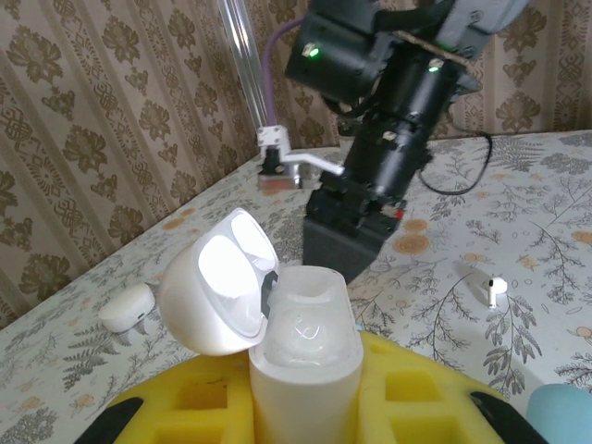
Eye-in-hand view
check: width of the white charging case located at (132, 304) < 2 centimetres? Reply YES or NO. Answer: NO
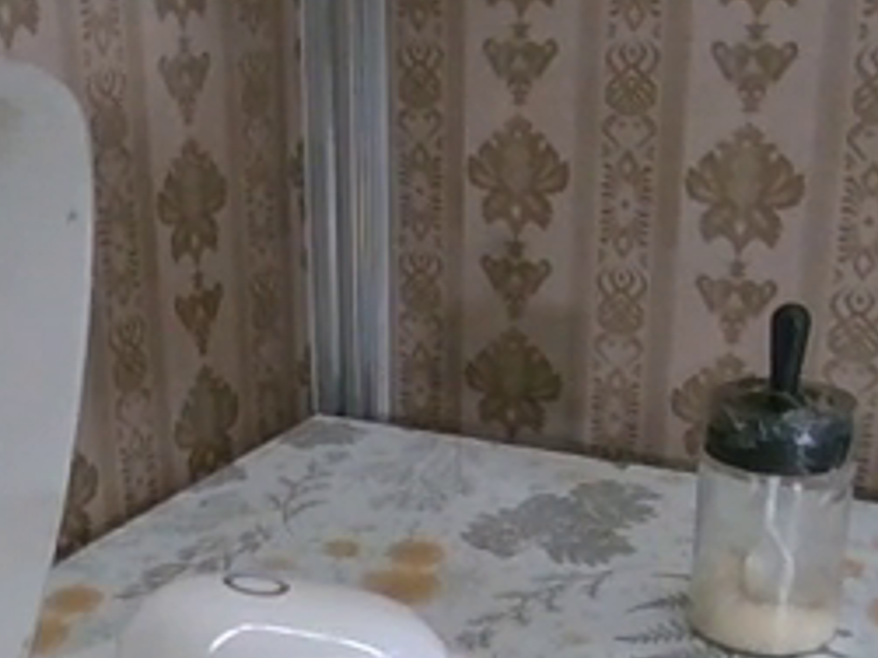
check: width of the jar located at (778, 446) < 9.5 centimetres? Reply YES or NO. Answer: YES
